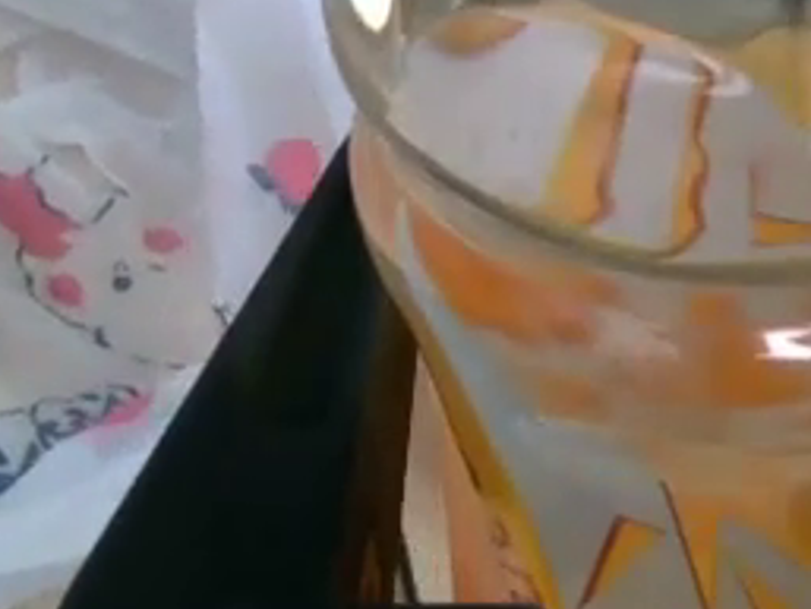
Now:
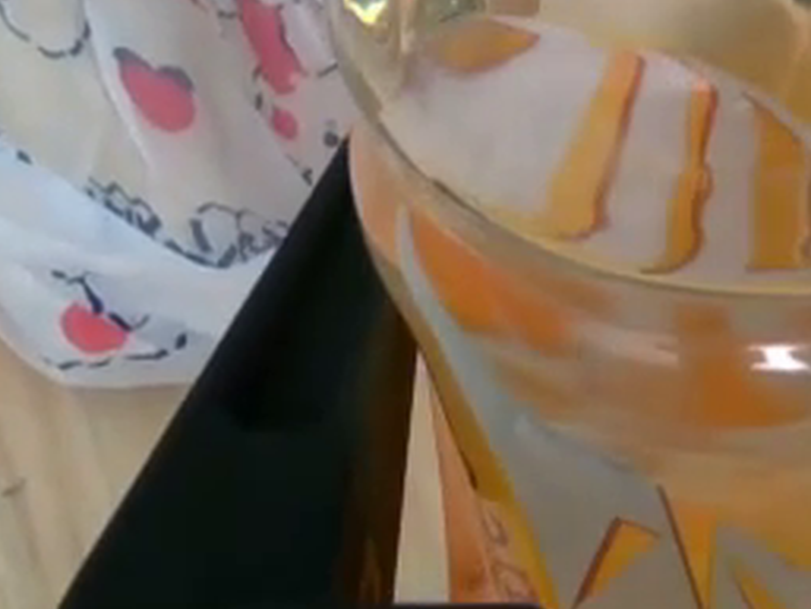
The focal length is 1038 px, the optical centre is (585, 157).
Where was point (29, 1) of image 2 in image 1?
out of view
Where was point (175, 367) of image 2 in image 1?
out of view
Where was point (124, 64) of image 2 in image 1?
out of view
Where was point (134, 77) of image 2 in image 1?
out of view
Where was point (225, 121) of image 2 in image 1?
out of view
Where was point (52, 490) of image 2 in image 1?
out of view
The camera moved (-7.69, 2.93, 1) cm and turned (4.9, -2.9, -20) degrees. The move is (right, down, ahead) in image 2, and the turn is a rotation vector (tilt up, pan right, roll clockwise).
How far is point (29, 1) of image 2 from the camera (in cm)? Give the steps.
In image 1: out of view, so can't triangulate
Depth by eye ≈ 29.9 cm
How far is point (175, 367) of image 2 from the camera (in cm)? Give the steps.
In image 1: out of view, so can't triangulate
Depth by eye ≈ 24.8 cm
